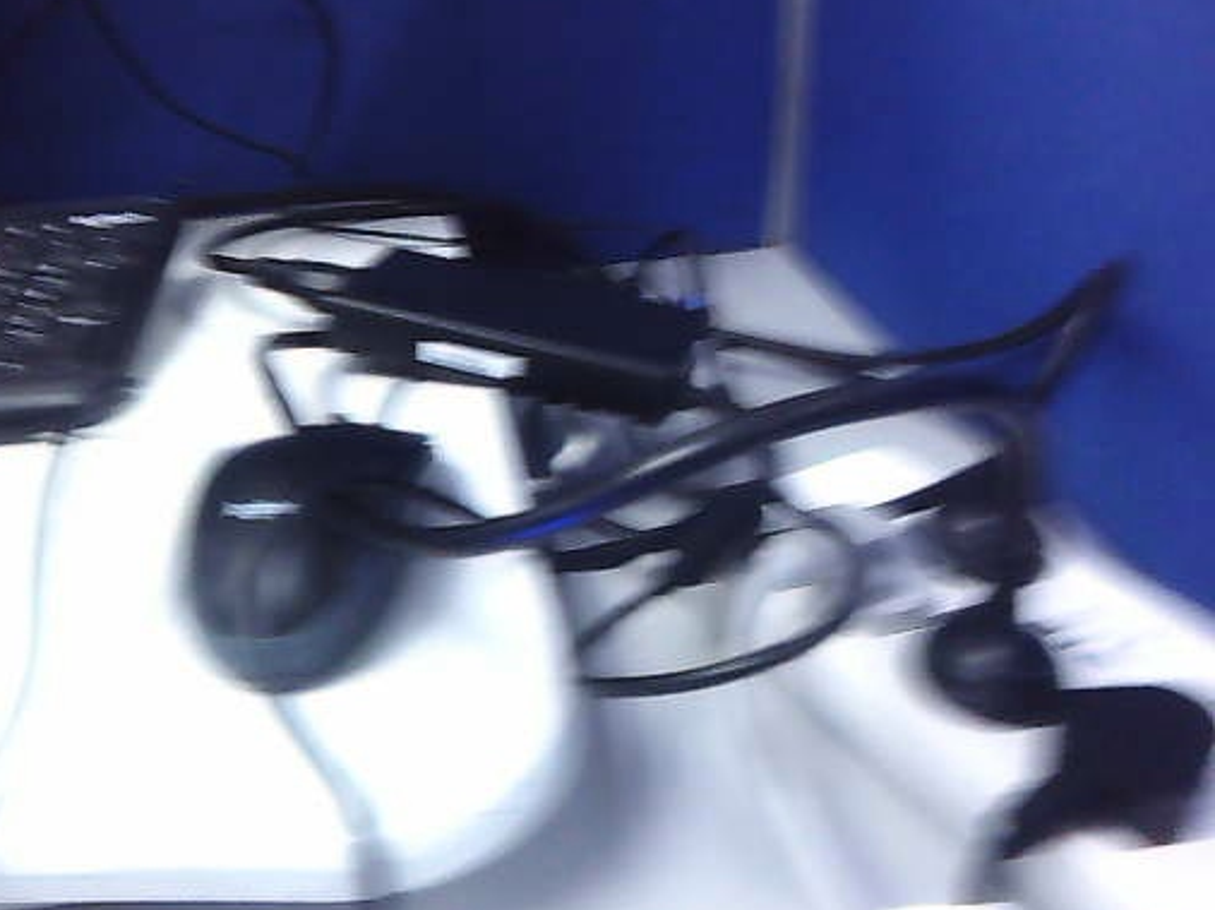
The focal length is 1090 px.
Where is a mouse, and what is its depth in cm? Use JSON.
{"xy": [289, 591], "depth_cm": 25.2}
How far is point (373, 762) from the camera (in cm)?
23.8
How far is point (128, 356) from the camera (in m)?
0.408
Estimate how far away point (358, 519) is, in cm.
25.3
